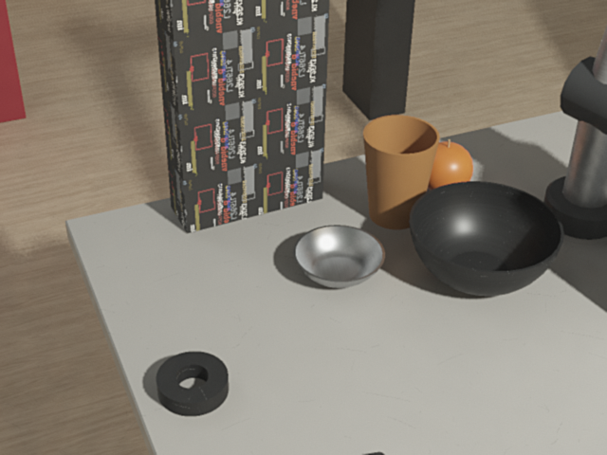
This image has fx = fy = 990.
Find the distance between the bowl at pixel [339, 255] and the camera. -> 113.8 cm
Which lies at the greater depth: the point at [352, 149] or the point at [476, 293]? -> the point at [352, 149]
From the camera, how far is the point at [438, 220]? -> 114.7 cm
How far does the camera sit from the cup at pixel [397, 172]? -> 112.3 cm
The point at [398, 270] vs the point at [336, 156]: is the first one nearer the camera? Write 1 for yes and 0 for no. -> 1
